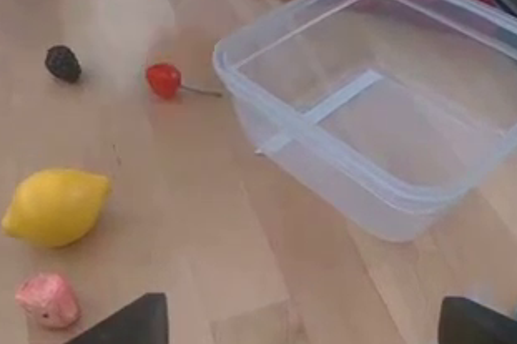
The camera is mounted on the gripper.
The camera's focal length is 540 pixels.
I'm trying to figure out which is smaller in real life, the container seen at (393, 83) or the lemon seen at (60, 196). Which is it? The lemon
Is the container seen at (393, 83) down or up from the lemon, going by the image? Up
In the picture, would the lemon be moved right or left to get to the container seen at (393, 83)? Right
